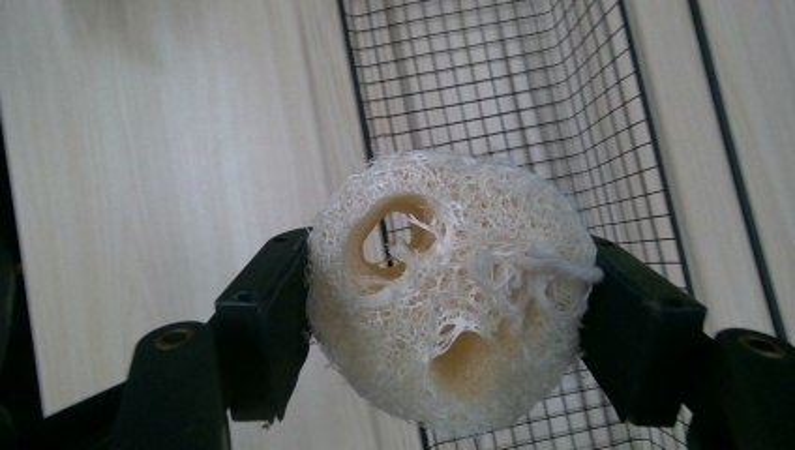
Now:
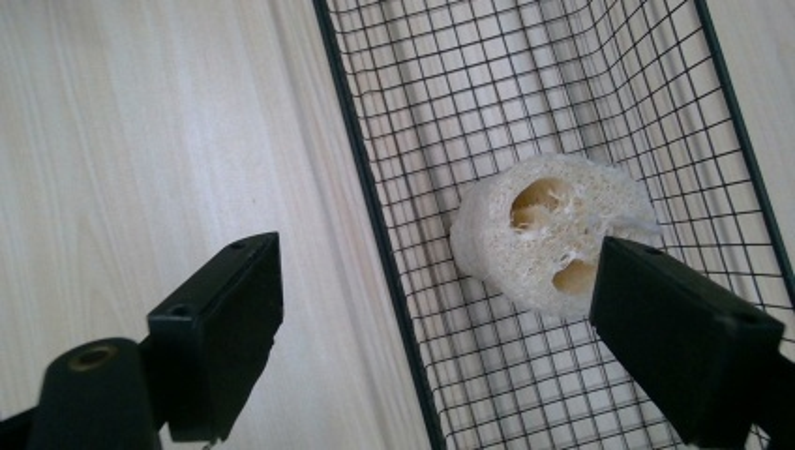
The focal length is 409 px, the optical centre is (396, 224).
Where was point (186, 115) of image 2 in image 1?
[225, 141]
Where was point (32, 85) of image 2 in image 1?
[94, 104]
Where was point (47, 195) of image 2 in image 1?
[98, 200]
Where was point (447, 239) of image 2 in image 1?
hidden
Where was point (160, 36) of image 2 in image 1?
[207, 72]
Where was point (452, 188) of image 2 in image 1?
hidden
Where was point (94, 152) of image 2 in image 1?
[142, 166]
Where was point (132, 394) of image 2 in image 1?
on the gripper
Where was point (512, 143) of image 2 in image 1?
hidden
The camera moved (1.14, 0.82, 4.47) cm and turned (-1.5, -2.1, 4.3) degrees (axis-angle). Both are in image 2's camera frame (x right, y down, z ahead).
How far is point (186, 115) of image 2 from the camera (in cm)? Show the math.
In image 1: (225, 141)
Lens distortion: small
Corrected for the turn = (225, 141) rotated by (1.5, 2.1, -4.3) degrees = (235, 144)
Parallax in x = 235 − 186 = 49 px
Pixels from centre = 235 − 396 = -161 px
Depth = (focal length × move right − pixels from centre × move ahead) ÷ parallax = (409 × 1.14 − (-161) × 4.47) ÷ 49 = (466.26 − (-719.67)) ÷ 49 = 1185.93 ÷ 49 = 24.2 cm
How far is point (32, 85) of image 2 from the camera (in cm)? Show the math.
In image 1: (94, 104)
Lens distortion: small
Corrected for the turn = (94, 104) rotated by (1.5, 2.1, -4.3) degrees = (106, 118)
Parallax in x = 106 − 32 = 74 px
Pixels from centre = 106 − 396 = -290 px
Depth = (focal length × move right − pixels from centre × move ahead) ÷ parallax = (409 × 1.14 − (-290) × 4.47) ÷ 74 = (466.26 − (-1296.3)) ÷ 74 = 1762.56 ÷ 74 = 23.8 cm
